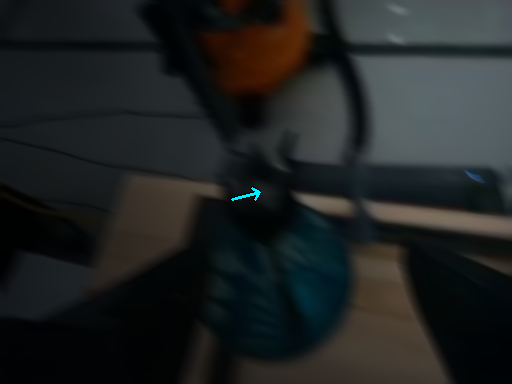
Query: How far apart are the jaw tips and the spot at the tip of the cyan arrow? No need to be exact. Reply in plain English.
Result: Around 81 mm, I'd say.
